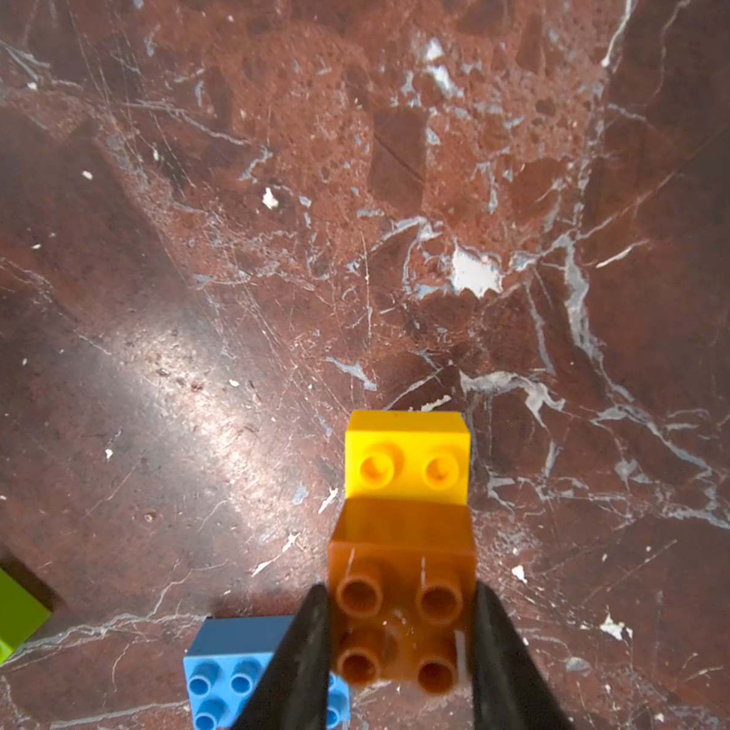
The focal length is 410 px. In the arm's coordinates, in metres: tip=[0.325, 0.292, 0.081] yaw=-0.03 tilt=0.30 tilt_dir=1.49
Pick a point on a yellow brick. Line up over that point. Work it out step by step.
Yellow brick: pixel (406, 456)
Where the gripper would land: (400, 601)
Offset right in the picture ≈ 0.001 m
Offset up in the picture ≈ 0.027 m
Picture right, in the arm's axes = (cos(yaw), sin(yaw)) = (cos(-0.03), sin(-0.03)) = (1.000, -0.030)
Picture up, in the arm's axes = (-sin(yaw), cos(yaw)) = (0.030, 1.000)
Move = offset right * picture right + offset up * picture up = 0.001 * (1.000, -0.030) + 0.027 * (0.030, 1.000) = (0.002, 0.027) m
Goal = tip + move = (0.325, 0.292) + (0.002, 0.027) = (0.327, 0.319) m
Distance to move = sqrt(0.002^2 + 0.027^2) = 0.027 m
Lined up before moving (within 0.02 m)? 0.027 >= 0.02, so no
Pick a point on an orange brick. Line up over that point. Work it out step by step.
Orange brick: pixel (402, 544)
Where the gripper would land: (400, 601)
Offset right in the picture ≈ 0.000 m
Offset up in the picture ≈ 0.016 m
Picture right, in the arm's axes = (cos(yaw), sin(yaw)) = (cos(-0.03), sin(-0.03)) = (1.000, -0.030)
Picture up, in the arm's axes = (-sin(yaw), cos(yaw)) = (0.030, 1.000)
Move = offset right * picture right + offset up * picture up = 0.000 * (1.000, -0.030) + 0.016 * (0.030, 1.000) = (0.000, 0.016) m
Goal = tip + move = (0.325, 0.292) + (0.000, 0.016) = (0.325, 0.308) m
Distance to move = sqrt(0.000^2 + 0.016^2) = 0.016 m
Lined up before moving (within 0.02 m)? 0.016 < 0.02, so yes
